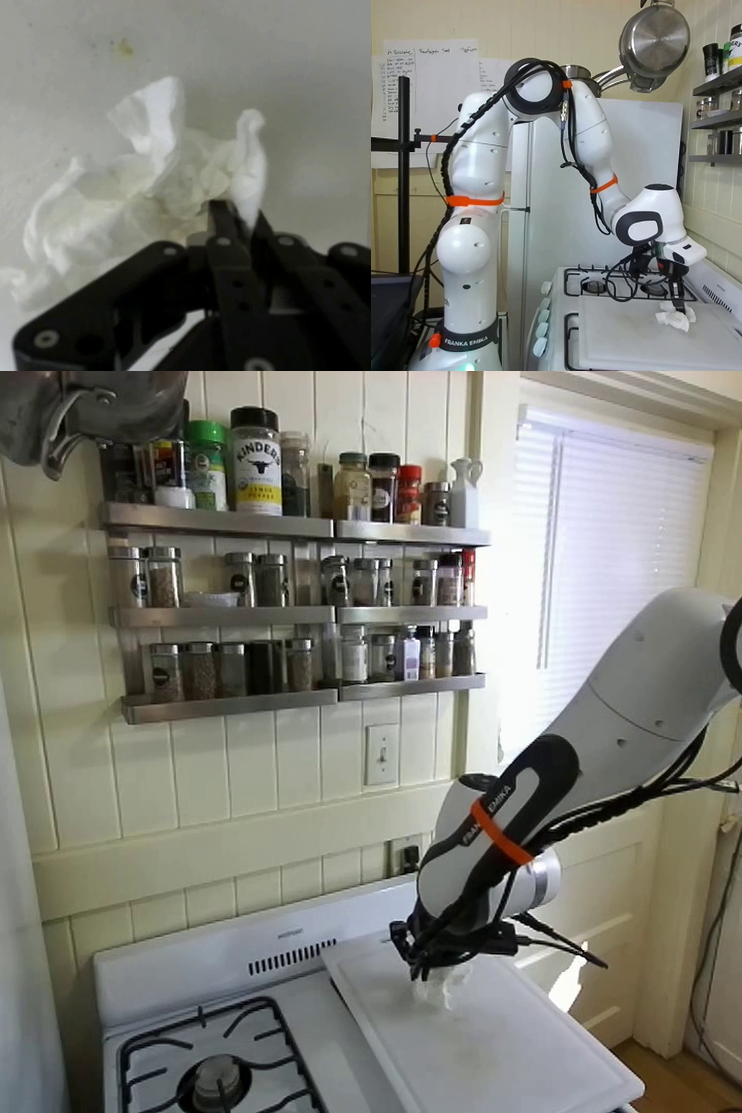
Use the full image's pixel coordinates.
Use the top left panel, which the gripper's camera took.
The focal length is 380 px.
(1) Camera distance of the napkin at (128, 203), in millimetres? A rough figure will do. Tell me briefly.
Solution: It's 157 millimetres away.
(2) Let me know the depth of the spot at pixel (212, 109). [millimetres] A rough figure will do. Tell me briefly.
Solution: The spot at pixel (212, 109) sits about 165 millimetres away.
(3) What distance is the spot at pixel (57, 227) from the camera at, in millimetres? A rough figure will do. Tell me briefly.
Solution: 159 millimetres from the camera.
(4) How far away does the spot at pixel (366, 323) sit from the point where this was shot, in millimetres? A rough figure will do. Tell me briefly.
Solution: Maybe 84 millimetres.
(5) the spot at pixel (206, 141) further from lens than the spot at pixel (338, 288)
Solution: Yes
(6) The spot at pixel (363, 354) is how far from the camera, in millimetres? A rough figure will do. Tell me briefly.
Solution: It's about 74 millimetres away.
